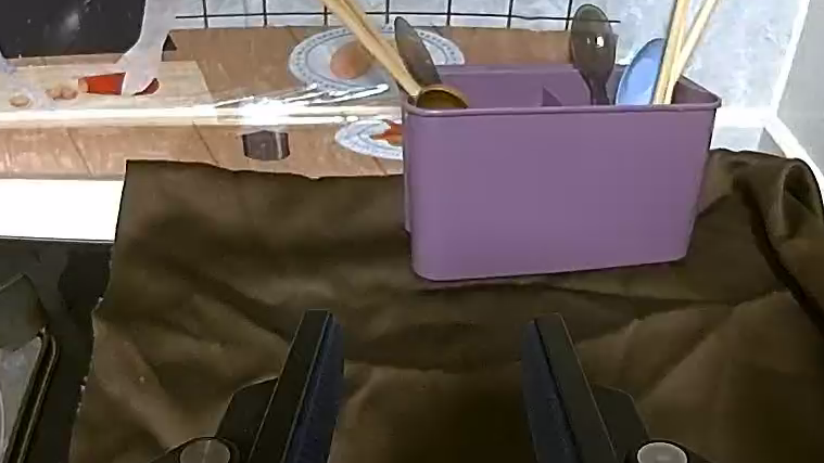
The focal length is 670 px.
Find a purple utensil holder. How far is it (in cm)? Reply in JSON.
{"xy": [512, 182], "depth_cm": 36.9}
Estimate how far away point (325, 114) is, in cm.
46.1
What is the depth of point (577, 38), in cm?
44.7
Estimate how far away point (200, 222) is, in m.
0.414
